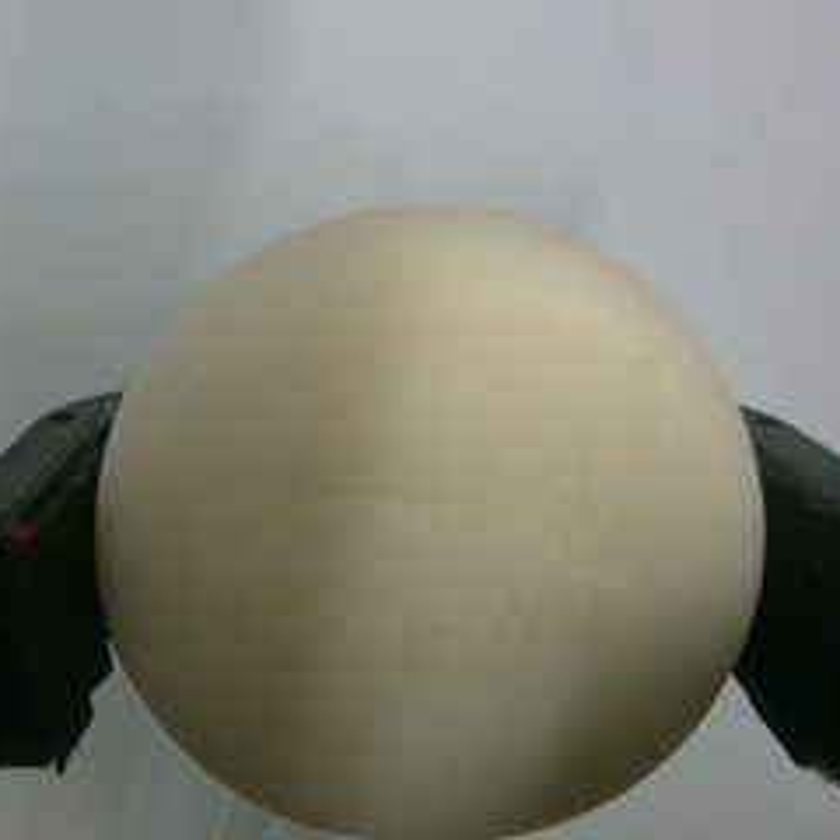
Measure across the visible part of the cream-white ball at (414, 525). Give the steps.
Real size ≈ 6.7 cm
Opposite edges: (99, 525), (761, 525)
Size in pixels = 761 - 99 = 662 px
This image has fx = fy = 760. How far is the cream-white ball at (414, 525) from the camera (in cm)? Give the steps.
Distance = focal length * real size / size in pixels = 760 * 6.7 / 662 = 7.7 cm
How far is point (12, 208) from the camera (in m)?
0.143
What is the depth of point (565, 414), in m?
0.069
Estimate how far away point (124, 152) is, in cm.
14.1
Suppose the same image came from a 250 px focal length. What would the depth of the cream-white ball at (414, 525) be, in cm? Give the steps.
Distance = focal length * real size / size in pixels = 250 * 6.7 / 662 = 2.5 cm
